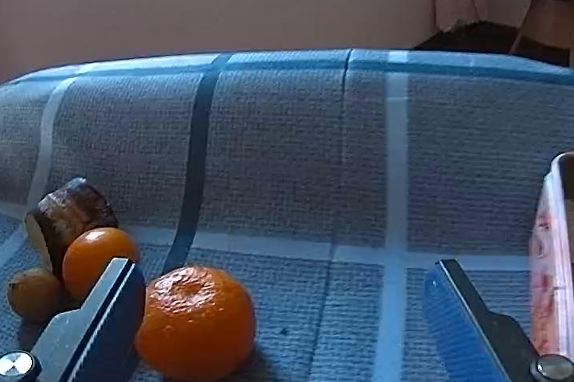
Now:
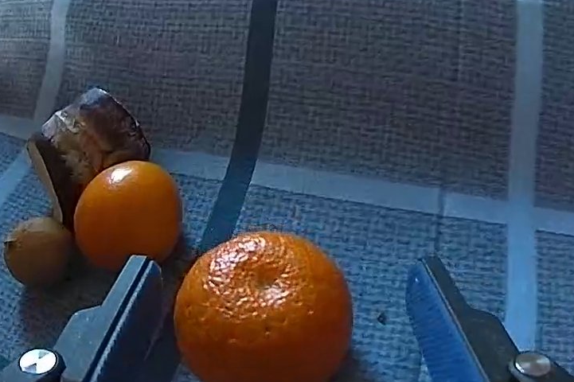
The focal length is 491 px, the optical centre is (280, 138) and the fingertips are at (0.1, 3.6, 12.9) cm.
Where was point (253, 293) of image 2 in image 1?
[183, 299]
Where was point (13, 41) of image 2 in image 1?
[10, 143]
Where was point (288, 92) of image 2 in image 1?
[218, 181]
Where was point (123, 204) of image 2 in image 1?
[97, 255]
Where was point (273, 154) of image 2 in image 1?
[208, 226]
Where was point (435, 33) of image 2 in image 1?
[324, 130]
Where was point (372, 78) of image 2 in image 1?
[279, 166]
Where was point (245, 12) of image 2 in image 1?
[187, 122]
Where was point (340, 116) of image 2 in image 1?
[256, 196]
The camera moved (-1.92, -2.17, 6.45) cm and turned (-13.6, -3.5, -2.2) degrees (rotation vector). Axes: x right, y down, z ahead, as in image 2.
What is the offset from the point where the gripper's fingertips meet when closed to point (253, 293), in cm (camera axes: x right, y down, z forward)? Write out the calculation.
In image 1: (183, 299)
Lens distortion: small
With the camera's turn undone = (183, 299) rotated by (13.6, 3.5, 2.2) degrees = (214, 173)
Shift in y = 173 - 293 = -120 px
Pixels from centre = 173 - 138 = 35 px
Depth = (focal length · move down - pixels from centre · move ahead) / shift = (491 · (-2.17) - 35 · 6.45) / (-120) = (-1065.47 - 225.75) / (-120) = -1291.22 / (-120) = 10.8 cm
Right of the camera ≈ -0.6 cm
Down from the camera ≈ 3.6 cm
Offset = (right, down, depth) - fingertips = (-0.6, 3.6, 10.8) - (0.1, 3.6, 12.9) = (-0.7, 0.0, -2.1) cm
Would the fingertips close on that exact spot? yes
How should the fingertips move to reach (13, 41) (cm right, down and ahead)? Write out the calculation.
In image 1: (10, 143)
Lens distortion: too large to triangulate
Depth by eye ≈ 22.6 cm
Right of the camera ≈ -14.0 cm
Down from the camera ≈ -5.1 cm
Offset = (right, down, depth) - fingertips = (-14.0, -5.1, 22.6) - (0.1, 3.6, 12.9) = (-14.1, -8.7, 9.7) cm
Would the fingertips close on that exact spot? no
